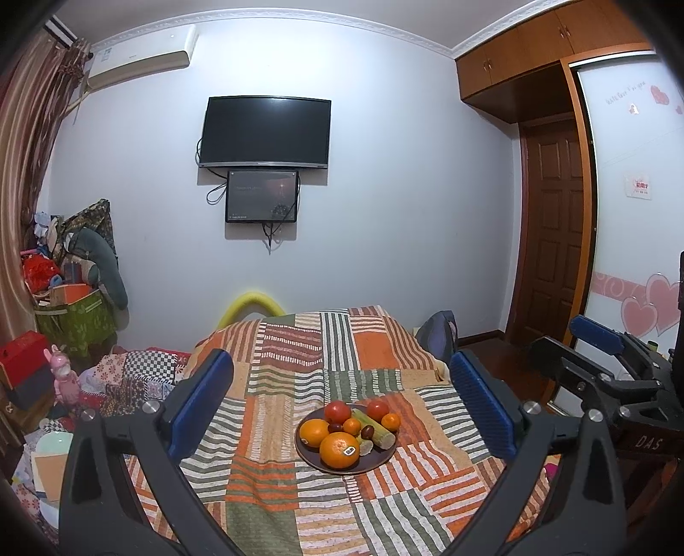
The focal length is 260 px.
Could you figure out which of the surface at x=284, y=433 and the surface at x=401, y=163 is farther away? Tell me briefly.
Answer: It would be the surface at x=401, y=163.
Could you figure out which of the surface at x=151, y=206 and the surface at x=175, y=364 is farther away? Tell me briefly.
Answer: It would be the surface at x=151, y=206.
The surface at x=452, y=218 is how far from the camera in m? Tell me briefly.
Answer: Approximately 1.76 m.
